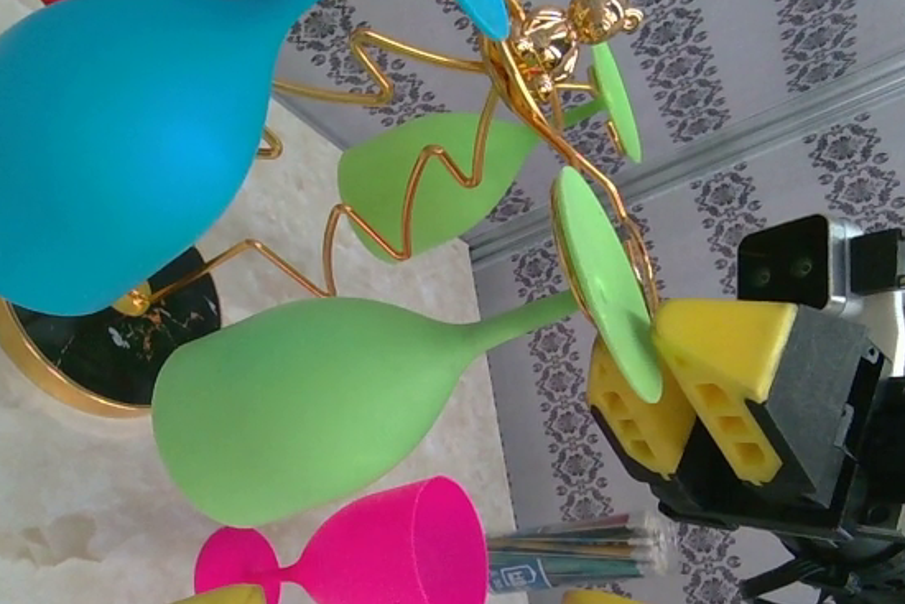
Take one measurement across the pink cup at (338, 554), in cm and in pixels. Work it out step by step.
True span ≈ 18.5 cm
Opposite edges: (199, 554), (486, 554)
Span in the image = 486 − 199 = 287 px
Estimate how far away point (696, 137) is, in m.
0.83
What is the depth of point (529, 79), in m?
0.25
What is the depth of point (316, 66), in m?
0.65
